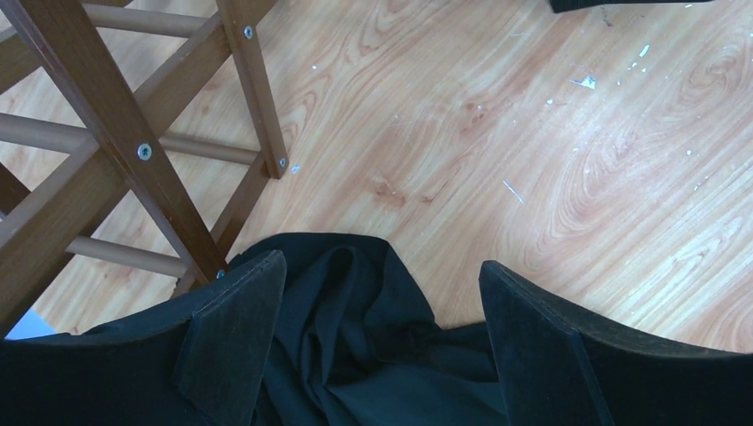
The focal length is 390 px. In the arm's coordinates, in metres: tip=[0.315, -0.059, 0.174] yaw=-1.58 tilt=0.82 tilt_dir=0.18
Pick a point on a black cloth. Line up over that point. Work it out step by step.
Black cloth: at (367, 367)
Spot straight below the gripper: (422, 227)
Offset right in the image ~ -0.031 m
Offset up in the image ~ -0.097 m
Image right, in the arm's axes = (cos(yaw), sin(yaw)) = (cos(-1.58), sin(-1.58)) = (-0.009, -1.000)
Image up, in the arm's axes = (-sin(yaw), cos(yaw)) = (1.000, -0.009)
Move = offset right * image right + offset up * image up = -0.031 * (-0.009, -1.000) + (-0.097) * (1.000, -0.009) = (-0.097, 0.032) m
New position = tip + move = (0.315, -0.059) + (-0.097, 0.032) = (0.218, -0.027) m
Length of the move = sqrt((-0.097)**2 + 0.032**2) = 0.102 m
Lined up before the move (within 0.02 m)? 0.102 >= 0.02, so no
